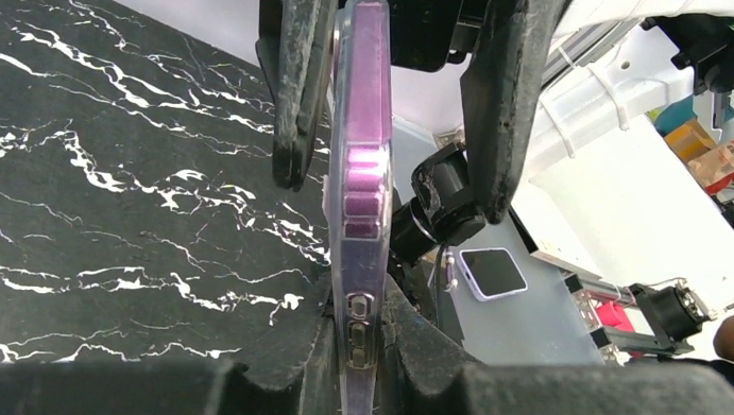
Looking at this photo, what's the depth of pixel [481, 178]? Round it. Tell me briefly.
The estimated depth of pixel [481, 178] from the camera is 0.10 meters.
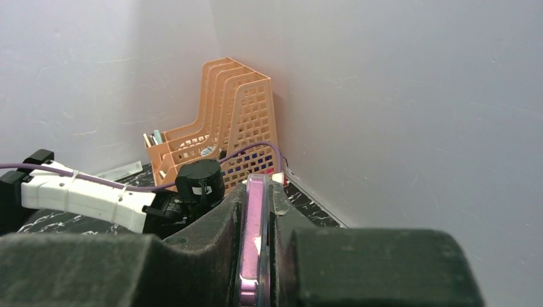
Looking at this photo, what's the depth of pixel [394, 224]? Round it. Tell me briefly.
The estimated depth of pixel [394, 224] from the camera is 0.49 meters.
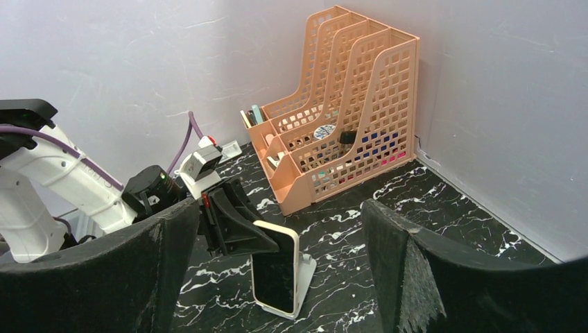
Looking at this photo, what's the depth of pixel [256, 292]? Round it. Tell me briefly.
The estimated depth of pixel [256, 292] from the camera is 0.47 meters.
